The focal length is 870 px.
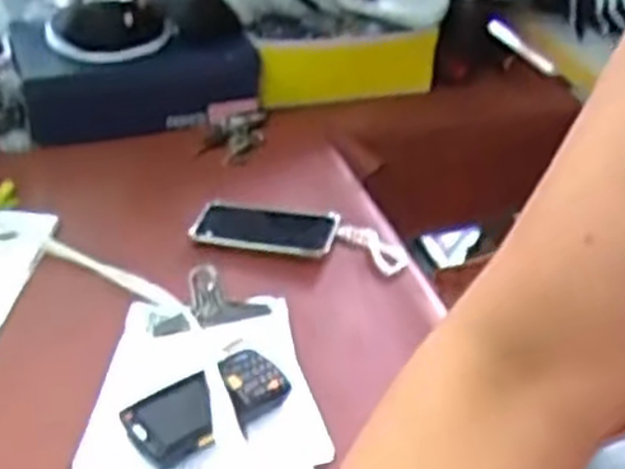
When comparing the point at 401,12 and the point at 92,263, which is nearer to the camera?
the point at 92,263

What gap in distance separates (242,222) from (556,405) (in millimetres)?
666

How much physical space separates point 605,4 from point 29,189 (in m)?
0.96

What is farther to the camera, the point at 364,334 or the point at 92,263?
the point at 92,263

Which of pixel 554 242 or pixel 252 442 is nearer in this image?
pixel 554 242

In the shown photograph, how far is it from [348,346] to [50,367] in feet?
0.96

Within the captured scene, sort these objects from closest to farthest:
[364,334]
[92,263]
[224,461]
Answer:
[224,461]
[364,334]
[92,263]

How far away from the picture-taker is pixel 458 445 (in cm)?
37.0

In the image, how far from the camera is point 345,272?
94.4cm

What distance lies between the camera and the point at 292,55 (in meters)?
1.30

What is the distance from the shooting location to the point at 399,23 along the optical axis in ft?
4.51

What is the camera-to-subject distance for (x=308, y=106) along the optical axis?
1.35m

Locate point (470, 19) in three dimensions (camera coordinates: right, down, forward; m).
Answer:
(0.284, -0.387, 1.584)

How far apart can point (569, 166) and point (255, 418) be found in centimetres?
48.2

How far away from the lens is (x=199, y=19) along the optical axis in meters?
1.28

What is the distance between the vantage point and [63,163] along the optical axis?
1.15 m

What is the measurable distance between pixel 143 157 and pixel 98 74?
0.458 feet

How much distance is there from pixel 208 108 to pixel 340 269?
0.40m

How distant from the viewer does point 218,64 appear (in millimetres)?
1239

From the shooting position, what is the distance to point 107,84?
120.4 cm

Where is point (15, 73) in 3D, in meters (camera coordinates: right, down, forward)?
(-0.396, -0.215, 1.142)

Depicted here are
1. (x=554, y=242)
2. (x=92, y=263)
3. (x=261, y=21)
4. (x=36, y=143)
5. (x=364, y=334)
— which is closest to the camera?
(x=554, y=242)

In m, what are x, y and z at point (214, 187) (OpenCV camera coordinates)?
(-0.132, -0.063, 1.170)
